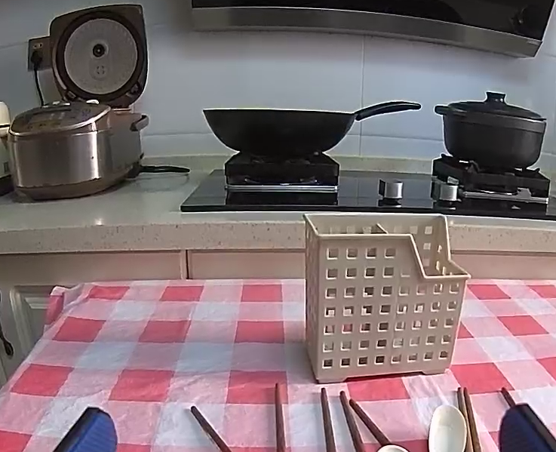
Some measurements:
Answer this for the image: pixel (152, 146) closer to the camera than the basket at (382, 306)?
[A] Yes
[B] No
B

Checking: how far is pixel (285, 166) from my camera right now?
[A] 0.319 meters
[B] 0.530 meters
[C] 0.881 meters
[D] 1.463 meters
C

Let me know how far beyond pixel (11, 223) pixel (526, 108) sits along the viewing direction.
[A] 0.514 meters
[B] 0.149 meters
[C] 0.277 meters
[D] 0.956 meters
A

